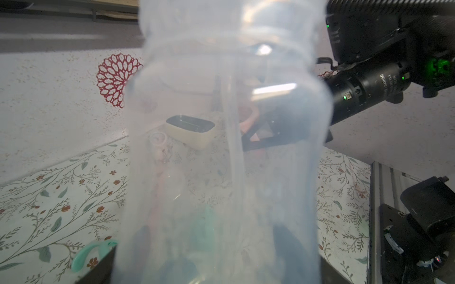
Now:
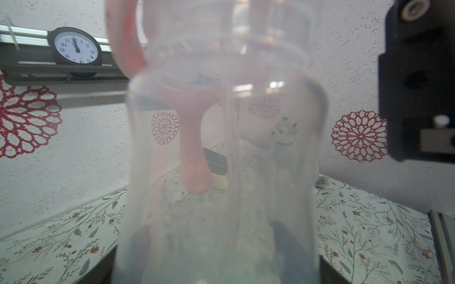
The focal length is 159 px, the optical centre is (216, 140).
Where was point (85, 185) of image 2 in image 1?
[46, 146]
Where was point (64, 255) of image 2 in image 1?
[32, 215]
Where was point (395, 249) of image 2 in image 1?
[340, 192]
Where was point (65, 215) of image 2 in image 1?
[27, 178]
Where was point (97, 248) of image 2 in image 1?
[68, 206]
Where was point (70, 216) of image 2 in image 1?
[34, 179]
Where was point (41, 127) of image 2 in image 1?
out of view
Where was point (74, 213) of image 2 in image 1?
[38, 175]
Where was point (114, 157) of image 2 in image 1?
[77, 116]
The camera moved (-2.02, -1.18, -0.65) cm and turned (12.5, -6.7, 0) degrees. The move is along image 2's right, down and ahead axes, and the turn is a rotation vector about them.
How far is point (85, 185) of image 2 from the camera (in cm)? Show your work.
Same point in image 1: (46, 146)
Lens distortion: small
Without the rotation = (46, 146) rotated by (-12.5, 6.7, 0) degrees = (77, 179)
Parallax in x = 77 − 85 = -8 px, too small to triangulate
Depth by eye ≈ 48.9 cm
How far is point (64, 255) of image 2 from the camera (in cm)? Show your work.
Same point in image 1: (32, 215)
Lens distortion: small, but non-square pixels can throw off triangulation
Depth by eye ≈ 34.0 cm
